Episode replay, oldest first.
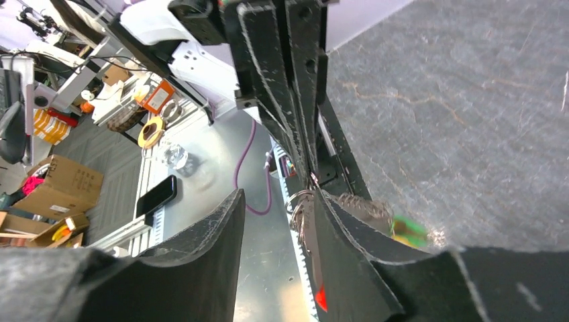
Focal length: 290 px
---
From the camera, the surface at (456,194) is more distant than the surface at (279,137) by 18.4 cm.
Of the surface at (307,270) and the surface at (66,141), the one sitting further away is the surface at (66,141).
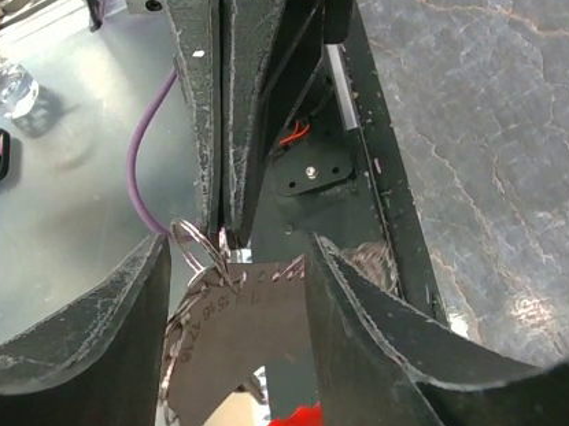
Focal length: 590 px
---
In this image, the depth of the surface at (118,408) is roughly 8.3 cm.
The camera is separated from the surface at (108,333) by 8.6 cm.
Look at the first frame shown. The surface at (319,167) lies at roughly 55.8 cm from the camera.
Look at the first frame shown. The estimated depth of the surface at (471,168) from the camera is 42.7 cm.
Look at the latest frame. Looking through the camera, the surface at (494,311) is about 42.3 cm away.
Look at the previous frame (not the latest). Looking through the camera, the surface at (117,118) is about 154.0 cm away.
